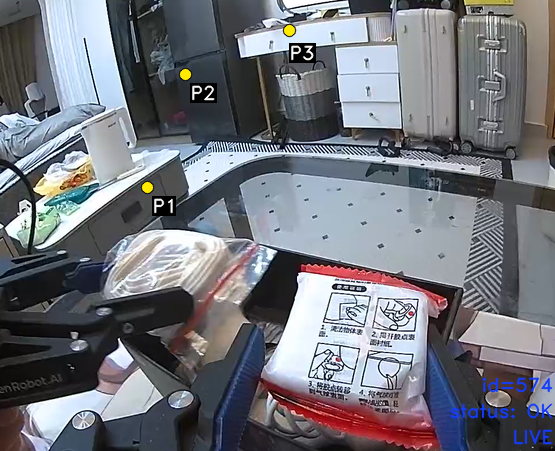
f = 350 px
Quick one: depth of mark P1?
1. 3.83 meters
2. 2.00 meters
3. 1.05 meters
3.
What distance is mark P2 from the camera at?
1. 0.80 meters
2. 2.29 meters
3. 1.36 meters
2.
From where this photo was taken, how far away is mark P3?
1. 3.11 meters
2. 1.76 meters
2.
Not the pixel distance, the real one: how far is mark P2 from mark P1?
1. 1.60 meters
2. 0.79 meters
1.
